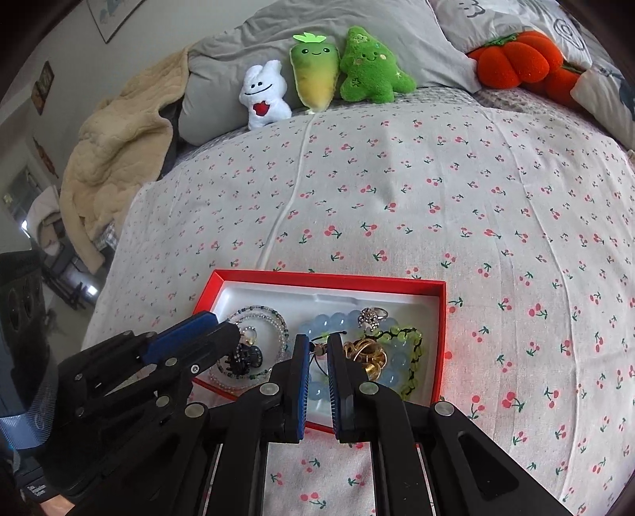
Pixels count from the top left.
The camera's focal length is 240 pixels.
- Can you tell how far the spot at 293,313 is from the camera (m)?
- 0.171 metres.
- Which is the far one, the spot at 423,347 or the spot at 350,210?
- The spot at 350,210.
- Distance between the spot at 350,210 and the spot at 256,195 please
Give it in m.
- 0.160 metres.
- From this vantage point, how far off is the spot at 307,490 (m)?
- 0.124 metres.
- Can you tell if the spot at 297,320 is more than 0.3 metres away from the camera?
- No.
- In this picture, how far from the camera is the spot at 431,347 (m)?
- 0.123 metres.
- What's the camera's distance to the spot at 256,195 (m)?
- 0.334 metres.
